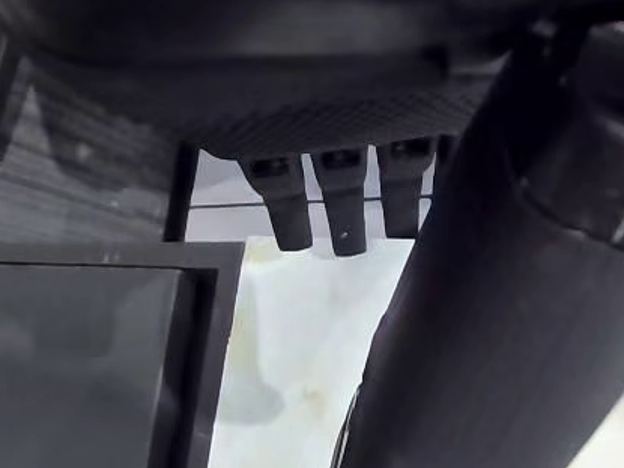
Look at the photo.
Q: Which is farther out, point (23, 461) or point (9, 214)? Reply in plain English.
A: Of the pair point (23, 461) and point (9, 214), the one farther out is point (9, 214).
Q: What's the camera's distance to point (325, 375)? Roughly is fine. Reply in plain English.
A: Relative to the camera, point (325, 375) sits at a depth of 21 centimeters.
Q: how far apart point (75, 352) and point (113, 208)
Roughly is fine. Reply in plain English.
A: As the crow flies, point (75, 352) to point (113, 208) is 63 centimeters.
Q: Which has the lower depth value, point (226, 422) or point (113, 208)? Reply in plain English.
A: Between point (113, 208) and point (226, 422), the nearer to the camera turns out to be point (226, 422).
